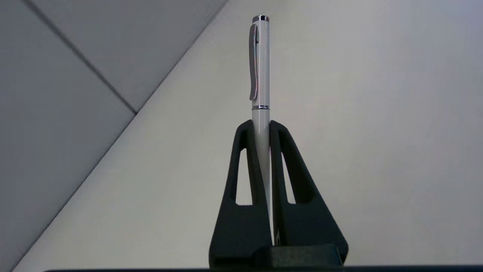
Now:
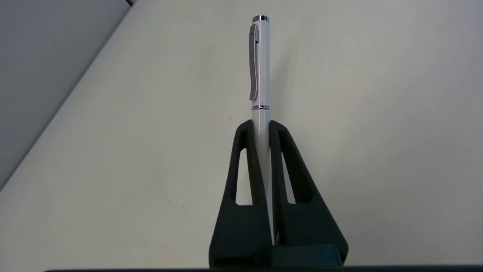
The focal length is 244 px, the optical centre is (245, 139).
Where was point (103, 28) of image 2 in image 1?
[117, 129]
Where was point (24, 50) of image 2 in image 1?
[71, 148]
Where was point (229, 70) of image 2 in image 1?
[198, 159]
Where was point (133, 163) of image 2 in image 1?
[137, 218]
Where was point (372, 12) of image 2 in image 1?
hidden
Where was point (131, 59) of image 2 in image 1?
[135, 149]
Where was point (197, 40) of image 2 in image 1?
[178, 140]
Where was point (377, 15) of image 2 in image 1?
hidden
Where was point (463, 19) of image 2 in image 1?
[315, 137]
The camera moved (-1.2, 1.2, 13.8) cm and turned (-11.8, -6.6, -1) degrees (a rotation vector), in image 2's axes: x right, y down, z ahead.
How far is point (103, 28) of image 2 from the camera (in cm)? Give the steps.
Match in image 1: (117, 129)
Lens distortion: small
Corrected for the turn = (117, 129) rotated by (11.8, 6.6, 1) degrees = (148, 77)
Parallax in y = 77 - 28 = 49 px
Pixels from centre = 77 - 139 = -62 px
Depth = (focal length · move down - pixels from centre · move ahead) / parallax = (244 · 1.2 - (-62) · 13.8) / 49 = (292.8 - (-855.6)) / 49 = 1148.4 / 49 = 23.4 cm
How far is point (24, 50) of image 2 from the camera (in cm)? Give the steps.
Match in image 1: (71, 148)
Lens distortion: small
Corrected for the turn = (71, 148) rotated by (11.8, 6.6, 1) degrees = (109, 96)
Parallax in x = 109 - 24 = 85 px
Pixels from centre = 109 - 245 = -136 px
Depth = (focal length · move right - pixels from centre · move ahead) / parallax = (244 · (-1.2) - (-136) · 13.8) / 85 = (-292.8 - (-1876.8)) / 85 = 1584 / 85 = 18.6 cm
